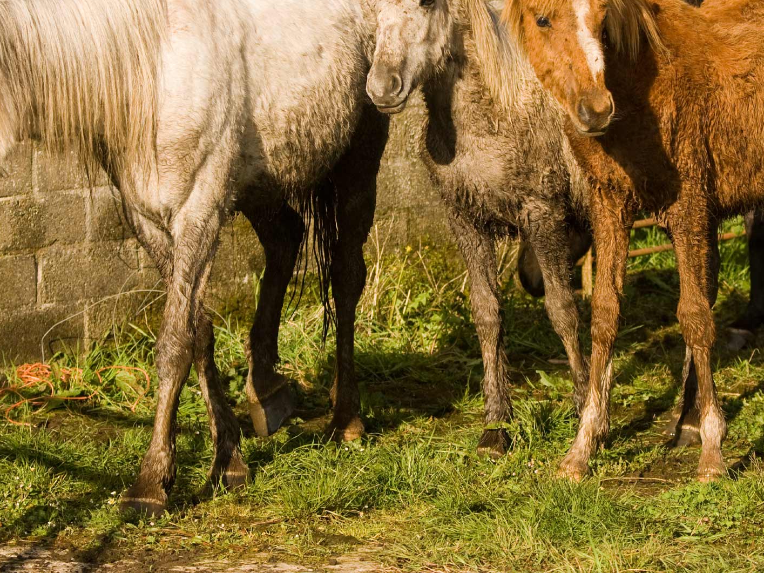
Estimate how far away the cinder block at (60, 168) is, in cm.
1198.4
